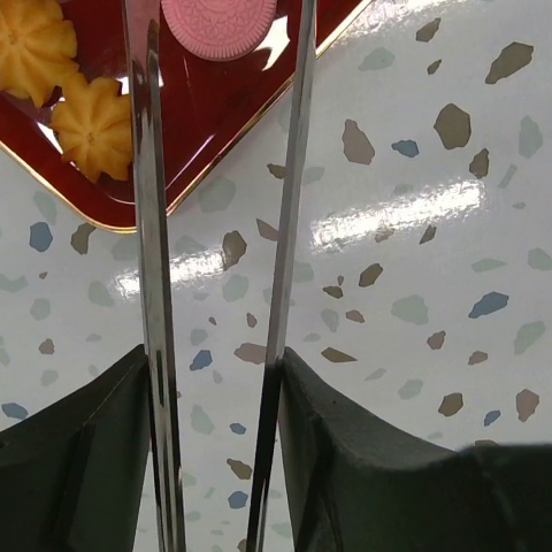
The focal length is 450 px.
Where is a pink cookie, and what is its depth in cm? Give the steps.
Position in the image: (217, 29)
Edges: (171, 30), (267, 30)
Apparent span = 267 - 171 = 96 px
Actual span ≈ 3.7 cm
Distance from the camera = focal length * actual span / apparent span = 450 * 3.7 / 96 = 17.3 cm
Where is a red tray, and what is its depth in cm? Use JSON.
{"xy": [213, 102], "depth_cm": 18.9}
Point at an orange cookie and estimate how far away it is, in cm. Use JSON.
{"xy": [29, 48], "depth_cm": 17.5}
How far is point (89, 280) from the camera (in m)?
0.229
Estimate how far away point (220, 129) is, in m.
0.192
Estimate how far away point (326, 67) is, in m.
0.184
